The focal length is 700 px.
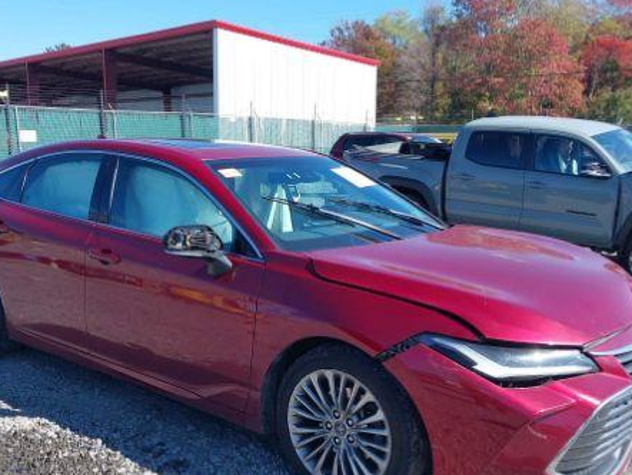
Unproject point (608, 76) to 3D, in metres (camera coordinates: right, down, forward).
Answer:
(19.22, -10.55, 47.44)

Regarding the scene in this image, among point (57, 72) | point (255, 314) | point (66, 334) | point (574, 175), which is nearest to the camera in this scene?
point (255, 314)

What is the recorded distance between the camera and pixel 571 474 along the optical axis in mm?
2739

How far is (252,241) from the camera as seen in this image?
3.45 m

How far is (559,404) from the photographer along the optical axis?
105 inches

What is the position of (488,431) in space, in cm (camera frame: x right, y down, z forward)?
(66, 75, 269)

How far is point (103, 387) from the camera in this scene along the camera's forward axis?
443 centimetres

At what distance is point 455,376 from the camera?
273 centimetres

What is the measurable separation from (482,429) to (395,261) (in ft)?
3.00

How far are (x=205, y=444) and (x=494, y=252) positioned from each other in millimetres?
1833

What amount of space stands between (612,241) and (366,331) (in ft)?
20.6

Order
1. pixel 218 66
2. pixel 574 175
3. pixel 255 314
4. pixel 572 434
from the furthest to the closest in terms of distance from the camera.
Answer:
pixel 218 66 > pixel 574 175 > pixel 255 314 > pixel 572 434

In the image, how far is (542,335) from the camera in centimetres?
279

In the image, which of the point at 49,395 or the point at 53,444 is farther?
the point at 49,395

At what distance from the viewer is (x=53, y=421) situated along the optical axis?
12.7 ft

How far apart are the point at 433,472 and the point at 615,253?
7.20 metres

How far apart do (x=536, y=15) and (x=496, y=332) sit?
53117mm

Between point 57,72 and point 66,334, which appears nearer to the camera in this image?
point 66,334

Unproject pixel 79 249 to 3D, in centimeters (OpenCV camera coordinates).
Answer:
(-142, 7, 412)

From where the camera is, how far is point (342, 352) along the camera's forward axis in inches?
120

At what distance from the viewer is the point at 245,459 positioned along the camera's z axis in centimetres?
351

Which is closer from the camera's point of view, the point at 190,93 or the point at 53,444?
the point at 53,444

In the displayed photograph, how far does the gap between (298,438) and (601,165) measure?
648cm
